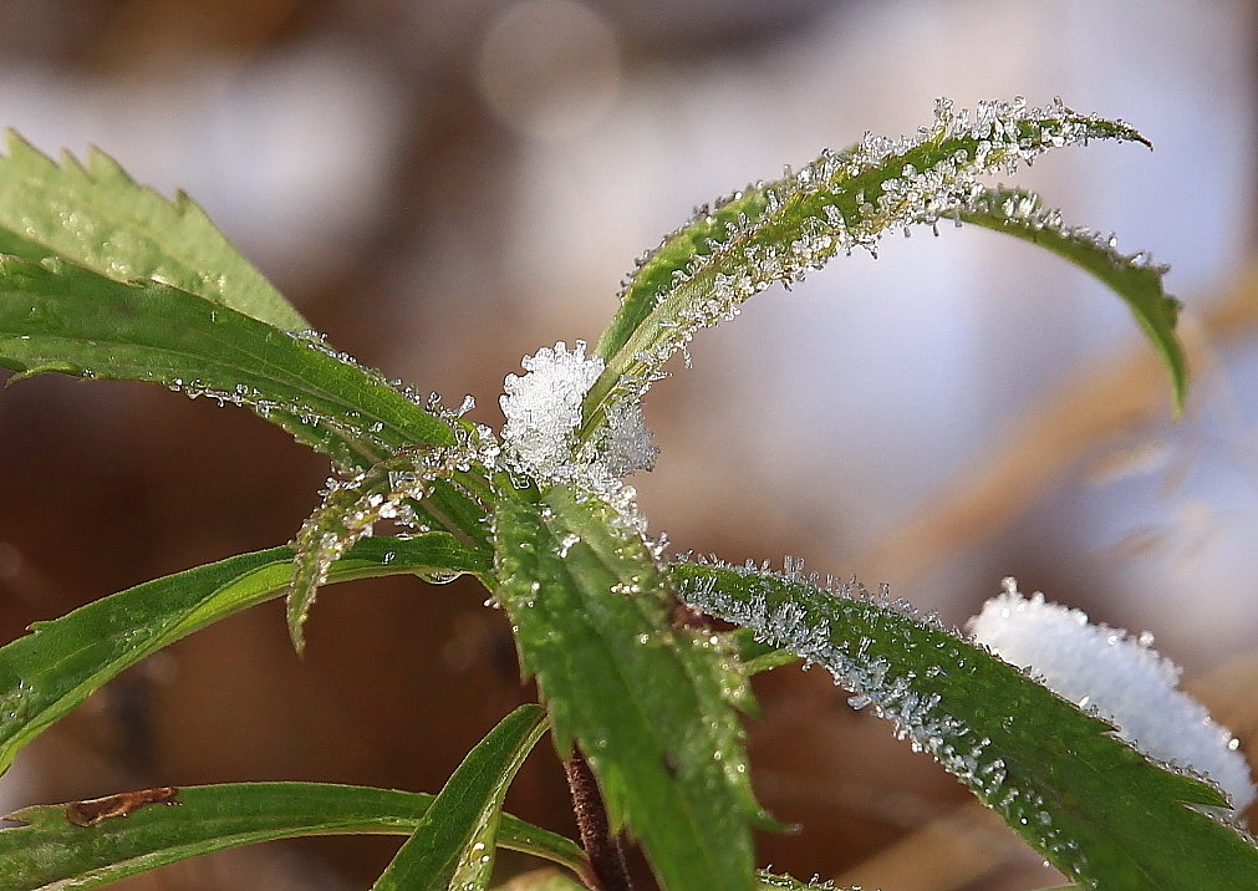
**Question:** Estimate the real-world distance between the snow on leaf surface at 561,422 and the white snow patch at 1115,682.
**Answer:** 1.6 inches

**Question:** Looking at this photo, what's the depth of the surface at 620,695?
**Answer:** 3.0 inches

**Question:** Is the white snow patch at 1115,682 more remote from the camera than the surface at 821,637? (yes/no)
**Answer:** yes

**Question:** Depth estimate for the snow on leaf surface at 561,422, please.
**Answer:** 3.8 inches

**Question:** At what distance from the camera does the surface at 543,428 appear?
**Answer:** 3.8 inches

